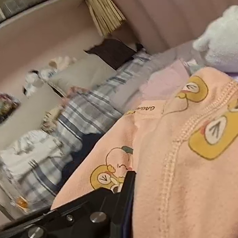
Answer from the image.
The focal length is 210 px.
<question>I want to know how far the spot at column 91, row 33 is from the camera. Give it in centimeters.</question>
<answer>Somewhere near 181.1 centimeters.</answer>
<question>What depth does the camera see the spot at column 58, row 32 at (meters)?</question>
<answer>It's 1.678 meters away.</answer>
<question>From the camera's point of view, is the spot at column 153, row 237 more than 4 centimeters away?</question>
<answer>Yep</answer>
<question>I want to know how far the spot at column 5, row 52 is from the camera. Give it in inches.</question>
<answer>56.7 inches.</answer>
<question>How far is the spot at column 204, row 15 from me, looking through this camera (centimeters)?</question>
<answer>Depth: 125.3 centimeters.</answer>
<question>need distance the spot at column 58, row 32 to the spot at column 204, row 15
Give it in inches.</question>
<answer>46.9 inches</answer>
